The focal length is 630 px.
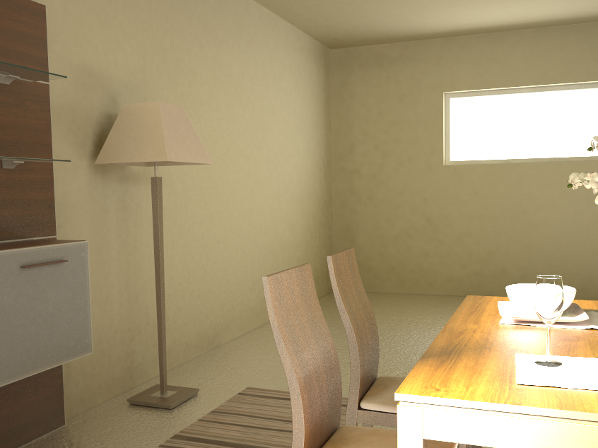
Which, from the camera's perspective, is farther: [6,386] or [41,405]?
[41,405]

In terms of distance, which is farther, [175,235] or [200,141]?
[175,235]

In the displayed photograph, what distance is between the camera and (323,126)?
7496mm

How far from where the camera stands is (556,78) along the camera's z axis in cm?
681

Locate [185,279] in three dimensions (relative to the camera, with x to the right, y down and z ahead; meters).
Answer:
(-0.84, 0.41, 4.65)

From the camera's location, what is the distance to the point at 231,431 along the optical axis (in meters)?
3.29

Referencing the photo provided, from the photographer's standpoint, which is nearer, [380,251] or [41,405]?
[41,405]

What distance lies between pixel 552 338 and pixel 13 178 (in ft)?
8.40

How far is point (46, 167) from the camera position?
3318 mm

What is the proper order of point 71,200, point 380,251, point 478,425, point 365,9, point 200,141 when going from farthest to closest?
point 380,251 > point 365,9 > point 200,141 > point 71,200 > point 478,425

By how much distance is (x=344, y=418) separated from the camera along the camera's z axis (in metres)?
3.44

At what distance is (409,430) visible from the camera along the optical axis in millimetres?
1432

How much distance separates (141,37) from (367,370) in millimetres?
2804

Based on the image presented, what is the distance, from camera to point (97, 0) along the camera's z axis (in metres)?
3.76

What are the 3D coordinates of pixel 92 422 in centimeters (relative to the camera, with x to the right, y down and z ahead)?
(-114, 110, 347)

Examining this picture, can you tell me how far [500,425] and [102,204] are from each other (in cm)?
298

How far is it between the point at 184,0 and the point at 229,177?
4.69 feet

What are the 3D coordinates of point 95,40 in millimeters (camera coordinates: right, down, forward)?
(-1203, -1082, 3735)

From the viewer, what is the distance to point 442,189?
24.0 ft

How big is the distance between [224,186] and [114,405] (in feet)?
6.85

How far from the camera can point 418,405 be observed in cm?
143

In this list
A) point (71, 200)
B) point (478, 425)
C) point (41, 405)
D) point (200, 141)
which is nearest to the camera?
point (478, 425)

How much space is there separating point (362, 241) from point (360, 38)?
2392mm
